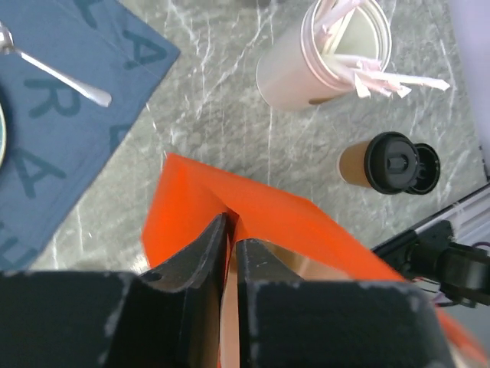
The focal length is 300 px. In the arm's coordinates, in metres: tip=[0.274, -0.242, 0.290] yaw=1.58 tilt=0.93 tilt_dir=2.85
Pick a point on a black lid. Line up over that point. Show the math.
Black lid: pixel (390, 159)
Spot straight below the gripper: (166, 197)
Gap right in the image ≈ 0.284 m
Gap up in the image ≈ 0.054 m
Image right, in the arm's axes = (cos(yaw), sin(yaw)) = (cos(1.58), sin(1.58)) = (-0.009, 1.000)
Image up, in the arm's axes = (-sin(yaw), cos(yaw)) = (-1.000, -0.009)
Move = gap right × image right + gap up × image up = 0.284 × (-0.009, 1.000) + 0.054 × (-1.000, -0.009) = (-0.057, 0.284) m
New position = tip + move = (0.274, -0.242) + (-0.057, 0.284) = (0.217, 0.042) m
Distance to move = √((-0.057)² + 0.284²) = 0.290 m
Lined up before moving (within 0.02 m)? 0.290 ≥ 0.02, so no
